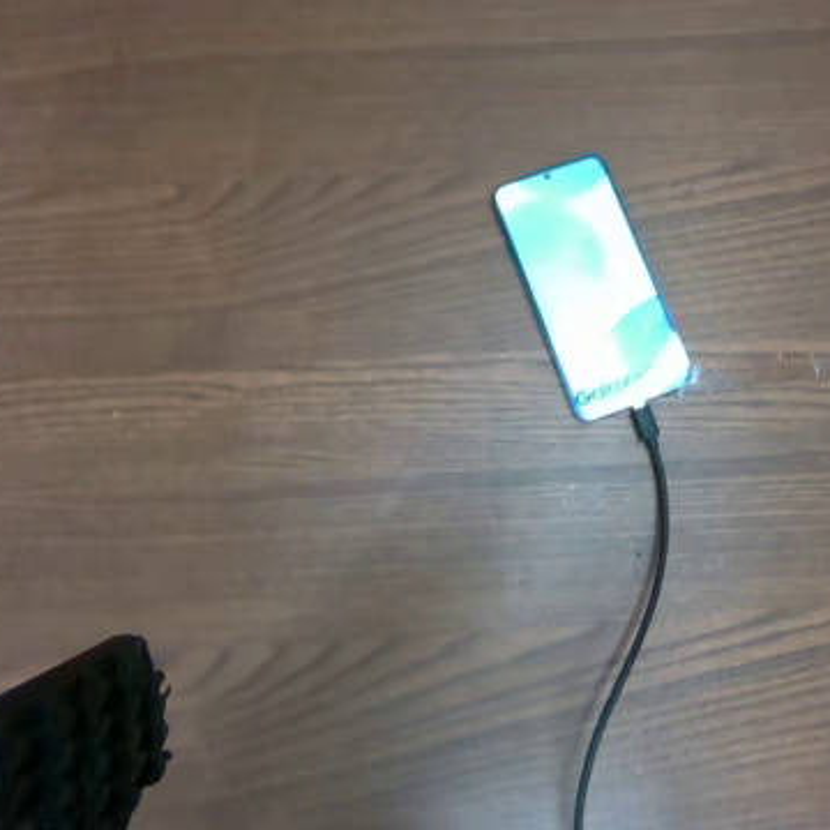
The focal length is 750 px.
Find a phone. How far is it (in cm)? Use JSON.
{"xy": [623, 365], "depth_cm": 45.0}
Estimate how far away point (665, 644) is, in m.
0.432
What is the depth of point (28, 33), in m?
0.480
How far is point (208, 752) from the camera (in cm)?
41.4
